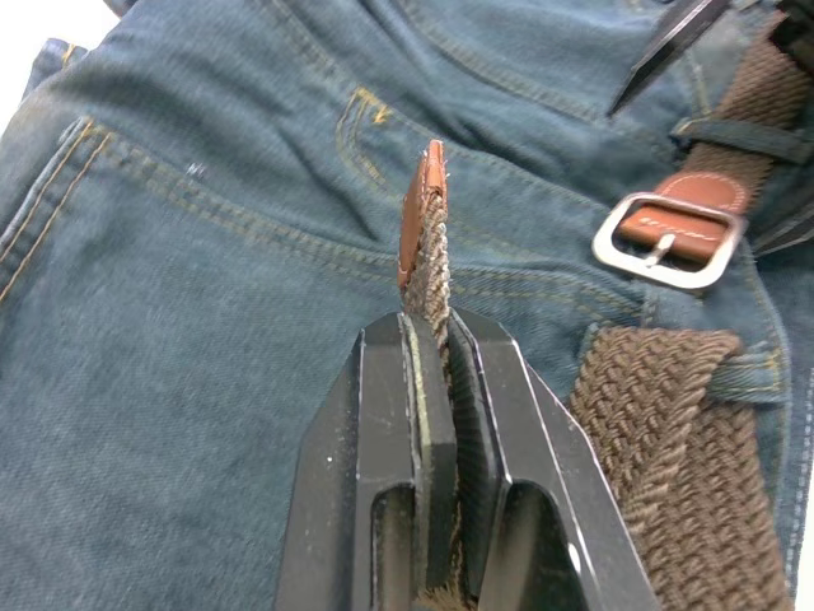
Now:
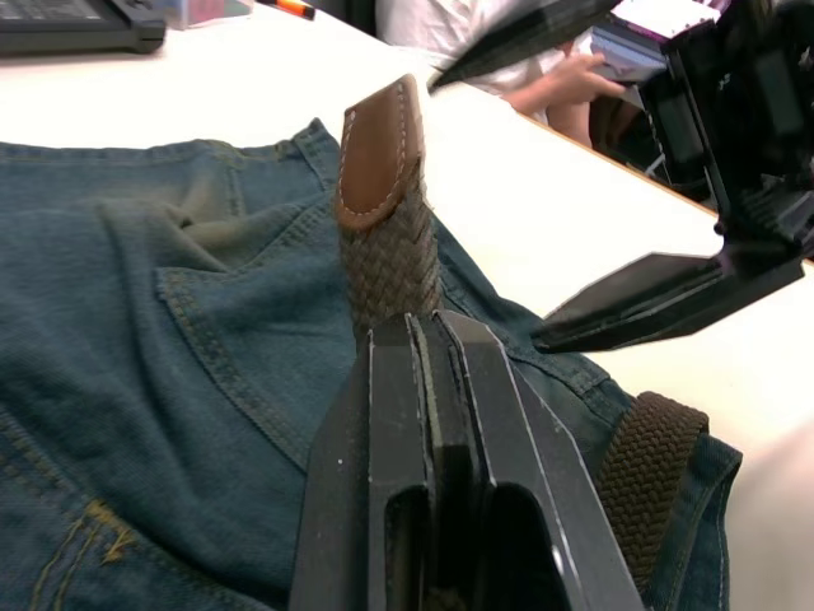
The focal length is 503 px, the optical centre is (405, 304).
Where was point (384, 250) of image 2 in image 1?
moved
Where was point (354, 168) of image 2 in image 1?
moved
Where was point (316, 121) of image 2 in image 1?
out of view
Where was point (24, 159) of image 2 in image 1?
out of view
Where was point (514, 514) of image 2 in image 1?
on the gripper
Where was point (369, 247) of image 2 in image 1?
moved
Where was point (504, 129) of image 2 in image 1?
out of view
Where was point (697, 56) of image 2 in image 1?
out of view
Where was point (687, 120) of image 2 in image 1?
out of view
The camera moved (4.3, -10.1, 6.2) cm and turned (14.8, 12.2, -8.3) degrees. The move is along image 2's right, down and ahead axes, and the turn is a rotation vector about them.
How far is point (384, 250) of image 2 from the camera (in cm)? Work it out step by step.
In image 1: it moved, so can't triangulate
Depth ≈ 10.9 cm
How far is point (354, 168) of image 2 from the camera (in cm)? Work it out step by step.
In image 1: it moved, so can't triangulate
Depth ≈ 12.0 cm
